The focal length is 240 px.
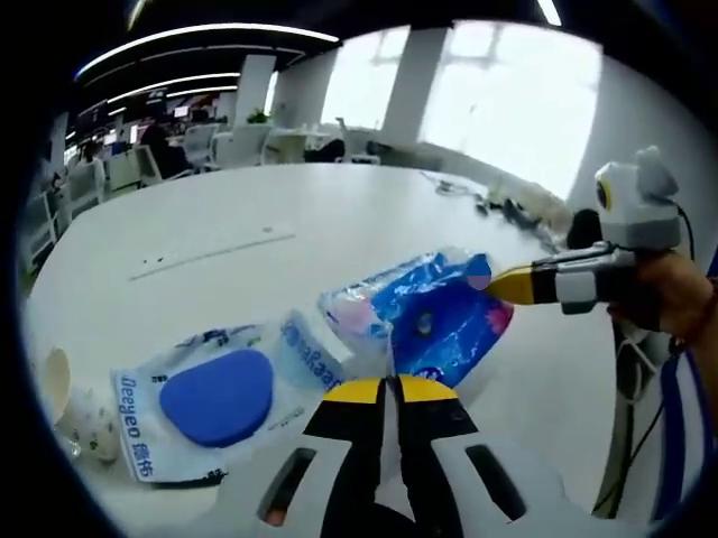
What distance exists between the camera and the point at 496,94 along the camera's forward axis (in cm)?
156.4

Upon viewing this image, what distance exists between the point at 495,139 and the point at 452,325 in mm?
2307

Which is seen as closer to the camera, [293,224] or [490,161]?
[293,224]

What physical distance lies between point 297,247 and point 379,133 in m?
2.900

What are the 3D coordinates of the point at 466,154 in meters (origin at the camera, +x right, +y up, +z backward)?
(0.820, 1.207, -2.030)

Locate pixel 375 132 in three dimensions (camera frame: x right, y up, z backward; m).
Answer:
(-0.100, 1.860, -2.687)

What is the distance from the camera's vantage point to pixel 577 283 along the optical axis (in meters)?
0.124

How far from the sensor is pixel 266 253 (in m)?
0.317

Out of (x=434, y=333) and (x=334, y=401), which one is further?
(x=434, y=333)

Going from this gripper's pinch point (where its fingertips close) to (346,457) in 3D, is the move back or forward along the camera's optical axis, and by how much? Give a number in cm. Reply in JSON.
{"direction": "back", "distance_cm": 7.1}

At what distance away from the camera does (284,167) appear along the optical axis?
0.766 metres

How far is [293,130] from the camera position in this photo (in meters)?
2.613

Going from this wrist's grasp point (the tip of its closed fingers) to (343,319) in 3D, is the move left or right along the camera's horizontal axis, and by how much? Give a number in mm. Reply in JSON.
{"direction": "left", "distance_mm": 21}

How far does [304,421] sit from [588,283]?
0.718ft

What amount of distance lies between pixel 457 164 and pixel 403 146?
652mm

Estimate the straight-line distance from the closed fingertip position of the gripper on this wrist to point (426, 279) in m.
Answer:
0.073

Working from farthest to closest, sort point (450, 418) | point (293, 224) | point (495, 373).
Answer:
point (293, 224) > point (495, 373) > point (450, 418)

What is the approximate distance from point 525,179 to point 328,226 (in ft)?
6.586

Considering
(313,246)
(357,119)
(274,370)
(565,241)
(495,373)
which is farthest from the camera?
(357,119)

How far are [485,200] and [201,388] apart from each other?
114.9cm

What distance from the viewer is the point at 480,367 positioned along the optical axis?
0.233 metres

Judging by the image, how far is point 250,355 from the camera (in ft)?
0.568

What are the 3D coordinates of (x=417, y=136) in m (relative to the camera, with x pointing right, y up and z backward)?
(0.388, 1.557, -2.300)

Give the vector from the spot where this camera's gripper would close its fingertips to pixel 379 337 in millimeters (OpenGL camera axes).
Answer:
(1, 18, 1)

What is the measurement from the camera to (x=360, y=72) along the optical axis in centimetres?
254.8

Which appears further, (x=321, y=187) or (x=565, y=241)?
(x=565, y=241)

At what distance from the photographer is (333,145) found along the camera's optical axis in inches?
81.52
